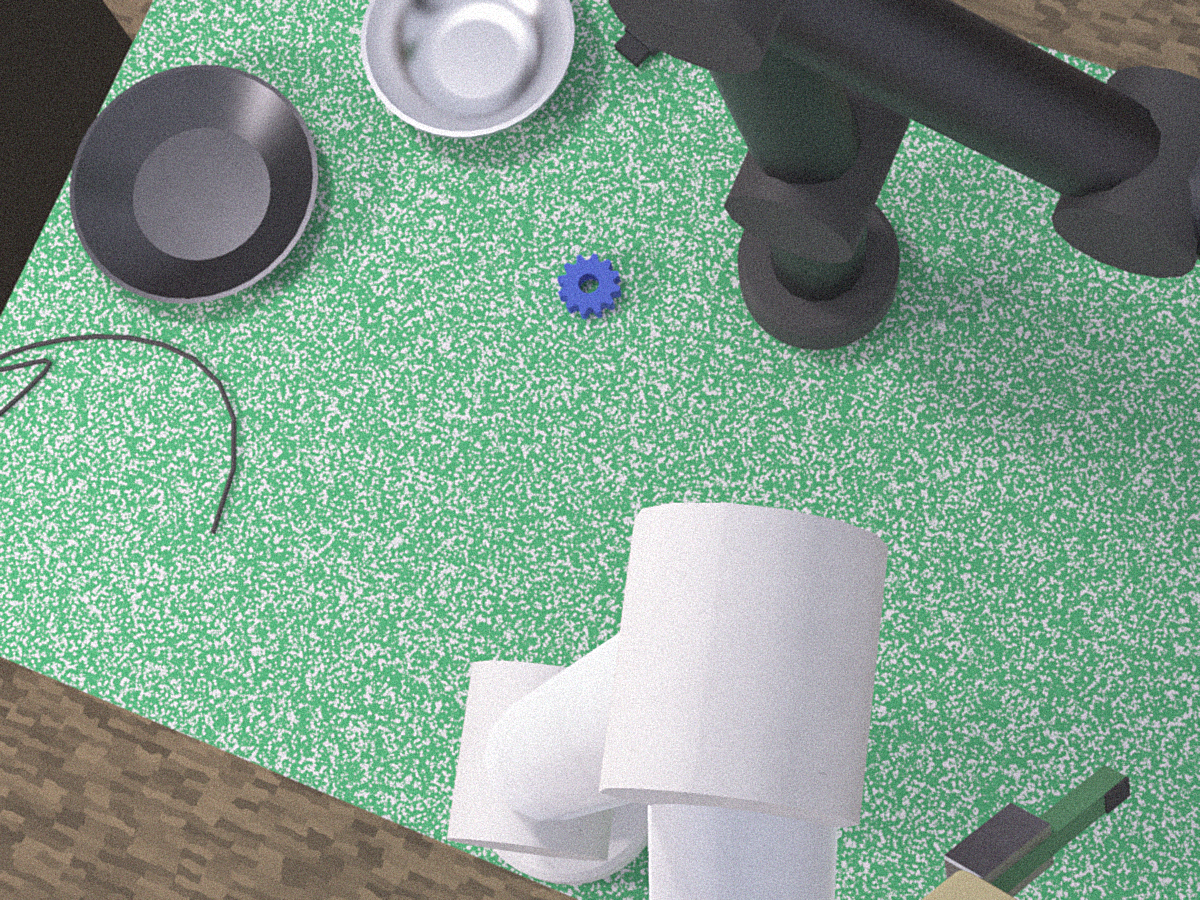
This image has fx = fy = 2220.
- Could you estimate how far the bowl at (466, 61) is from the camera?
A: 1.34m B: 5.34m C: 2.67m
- A
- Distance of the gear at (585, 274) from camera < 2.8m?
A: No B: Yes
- B
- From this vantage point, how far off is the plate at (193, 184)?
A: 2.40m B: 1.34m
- B
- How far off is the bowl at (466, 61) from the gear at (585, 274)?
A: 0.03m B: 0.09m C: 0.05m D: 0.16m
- D
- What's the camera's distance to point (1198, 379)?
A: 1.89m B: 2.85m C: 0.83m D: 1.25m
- D
